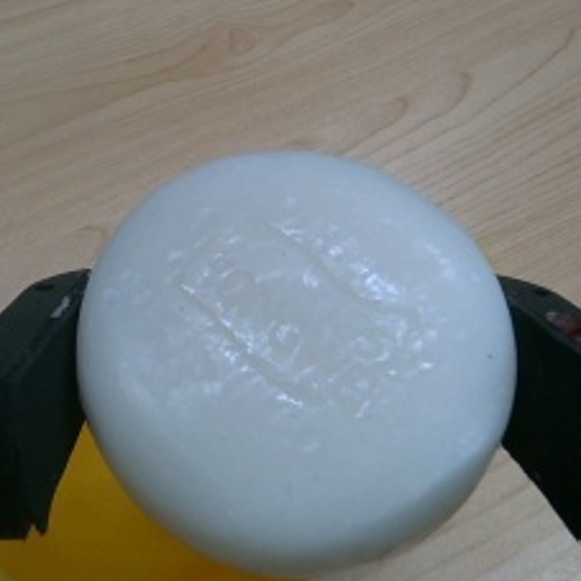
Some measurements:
Query: Set the gripper width for the white soap: how wide is it? Tell me briefly.
Result: Approximately 6.0 cm.
Query: At what distance from the camera does the white soap appear? Tell me briefly.
Result: 7.4 cm from the camera.
